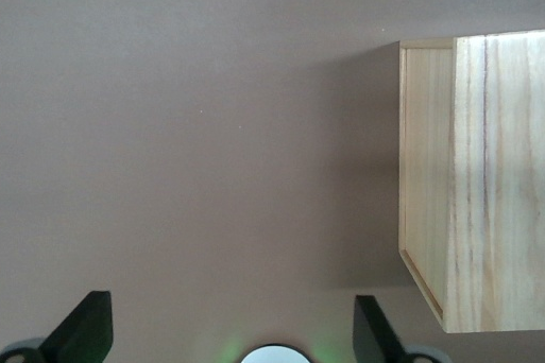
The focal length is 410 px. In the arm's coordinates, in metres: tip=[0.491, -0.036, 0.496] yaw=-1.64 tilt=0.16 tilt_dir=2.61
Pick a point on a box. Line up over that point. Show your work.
Box: at (510, 180)
Where the gripper would land: (274, 131)
Gap right in the picture ≈ 0.260 m
Gap up in the picture ≈ -0.025 m
Picture right, in the arm's axes = (cos(yaw), sin(yaw)) = (cos(-1.64), sin(-1.64)) = (-0.069, -0.998)
Picture up, in the arm's axes = (-sin(yaw), cos(yaw)) = (0.998, -0.069)
Move = gap right × picture right + gap up × picture up = 0.260 × (-0.069, -0.998) + (-0.025) × (0.998, -0.069) = (-0.043, -0.258) m
Goal = tip + move = (0.491, -0.036) + (-0.043, -0.258) = (0.448, -0.294) m
Distance to move = √((-0.043)² + (-0.258)²) = 0.262 m
Already lined up (within 0.02 m)? 0.262 ≥ 0.02, so no
